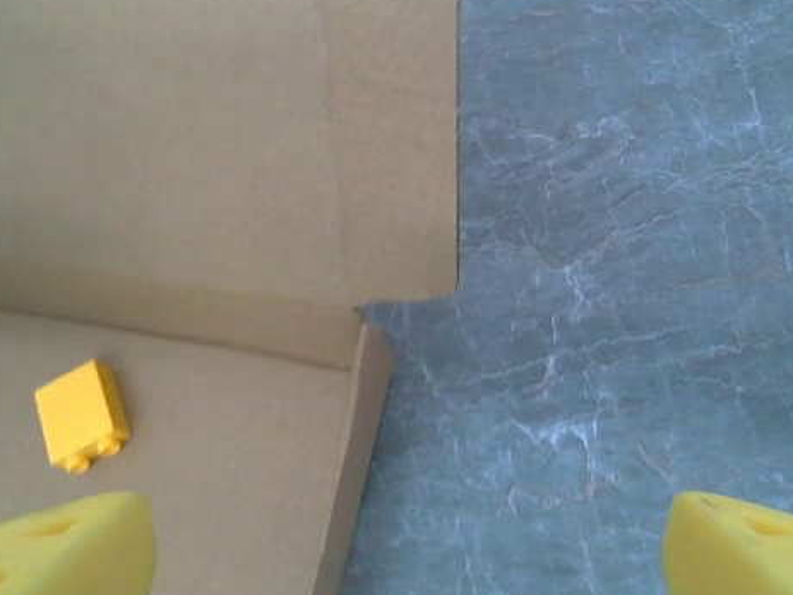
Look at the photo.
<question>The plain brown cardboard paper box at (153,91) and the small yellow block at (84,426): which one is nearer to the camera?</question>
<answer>The plain brown cardboard paper box</answer>
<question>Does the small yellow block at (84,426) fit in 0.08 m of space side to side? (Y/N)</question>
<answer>Y</answer>
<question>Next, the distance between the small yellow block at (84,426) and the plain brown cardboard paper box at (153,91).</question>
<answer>~16 cm</answer>
